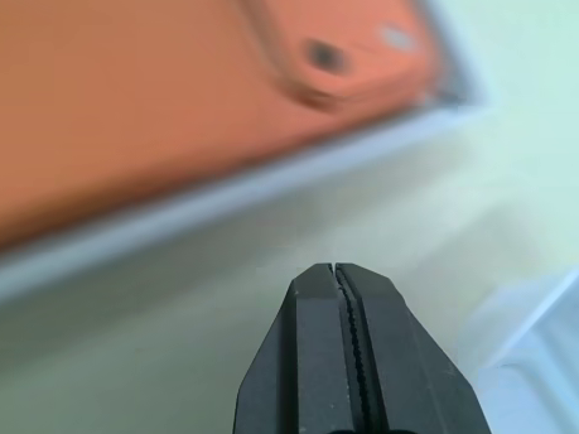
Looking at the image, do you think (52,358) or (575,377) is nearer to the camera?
(52,358)

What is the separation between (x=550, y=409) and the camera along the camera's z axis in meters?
0.133

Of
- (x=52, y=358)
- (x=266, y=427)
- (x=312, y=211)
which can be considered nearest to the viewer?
(x=266, y=427)

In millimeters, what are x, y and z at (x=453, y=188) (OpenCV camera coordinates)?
(46, -8, 141)

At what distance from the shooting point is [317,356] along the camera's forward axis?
65 mm

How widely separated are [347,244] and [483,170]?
0.184 feet

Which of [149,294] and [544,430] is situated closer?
[149,294]

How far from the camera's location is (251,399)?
63 mm

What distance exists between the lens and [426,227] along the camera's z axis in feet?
0.436

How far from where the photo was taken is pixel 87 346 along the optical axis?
8.5 cm

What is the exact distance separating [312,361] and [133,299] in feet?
0.133

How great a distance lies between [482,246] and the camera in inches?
5.49

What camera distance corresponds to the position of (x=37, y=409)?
0.266 ft

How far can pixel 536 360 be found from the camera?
13.4 centimetres

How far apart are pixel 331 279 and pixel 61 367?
4.9cm

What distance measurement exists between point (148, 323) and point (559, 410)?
0.115 metres

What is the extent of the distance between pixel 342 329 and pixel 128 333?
4.0 cm

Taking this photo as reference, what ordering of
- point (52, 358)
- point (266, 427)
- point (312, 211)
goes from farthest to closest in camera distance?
point (312, 211) → point (52, 358) → point (266, 427)

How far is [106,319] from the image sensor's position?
0.087m

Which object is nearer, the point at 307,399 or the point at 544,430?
the point at 307,399

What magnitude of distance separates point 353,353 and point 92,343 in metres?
0.047

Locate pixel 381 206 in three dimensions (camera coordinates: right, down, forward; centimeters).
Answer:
(2.3, -0.3, 12.7)

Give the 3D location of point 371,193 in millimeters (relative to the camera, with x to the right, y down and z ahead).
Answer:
(21, -6, 126)
